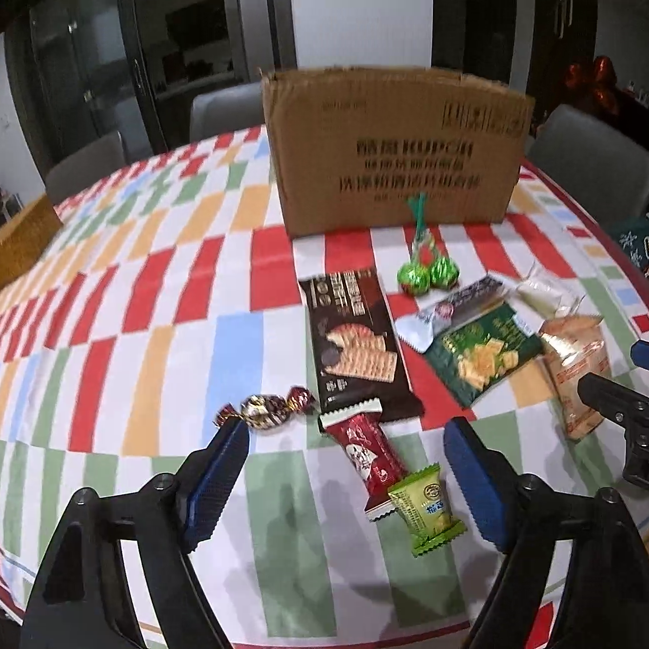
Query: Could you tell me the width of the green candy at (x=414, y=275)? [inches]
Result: 1.0 inches
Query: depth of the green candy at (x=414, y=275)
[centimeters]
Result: 22.0 centimeters
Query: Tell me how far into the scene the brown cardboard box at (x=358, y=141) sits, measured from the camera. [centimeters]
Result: 20.5 centimeters
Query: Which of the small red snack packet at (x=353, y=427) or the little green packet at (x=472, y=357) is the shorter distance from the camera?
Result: The small red snack packet
